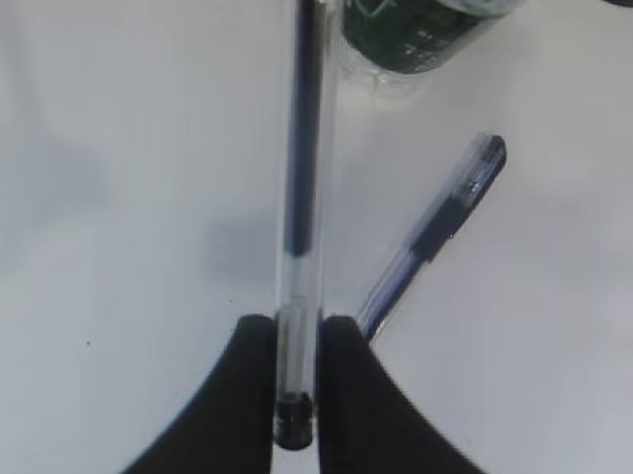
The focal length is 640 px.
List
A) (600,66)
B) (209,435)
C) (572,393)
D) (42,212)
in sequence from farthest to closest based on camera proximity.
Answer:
(600,66) > (572,393) > (42,212) > (209,435)

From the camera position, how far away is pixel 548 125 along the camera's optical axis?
31.2cm

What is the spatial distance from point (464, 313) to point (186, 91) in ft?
0.503

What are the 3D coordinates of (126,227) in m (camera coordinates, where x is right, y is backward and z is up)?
(-0.074, -0.249, 0.004)

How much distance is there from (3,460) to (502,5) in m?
0.229

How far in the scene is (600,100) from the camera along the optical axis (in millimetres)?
322

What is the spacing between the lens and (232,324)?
0.847 ft

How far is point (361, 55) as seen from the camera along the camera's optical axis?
25.6cm

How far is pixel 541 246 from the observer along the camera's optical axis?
304 mm

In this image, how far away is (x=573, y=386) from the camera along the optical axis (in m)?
0.301

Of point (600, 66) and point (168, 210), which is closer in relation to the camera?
point (168, 210)

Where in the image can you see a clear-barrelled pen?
[300, 203]

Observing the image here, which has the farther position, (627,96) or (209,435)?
(627,96)

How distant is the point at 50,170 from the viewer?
0.242m

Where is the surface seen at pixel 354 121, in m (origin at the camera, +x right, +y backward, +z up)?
(0.017, -0.282, 0.051)

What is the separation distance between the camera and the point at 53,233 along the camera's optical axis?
241 millimetres

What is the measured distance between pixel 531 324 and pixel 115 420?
182mm

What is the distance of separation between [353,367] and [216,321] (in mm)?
165
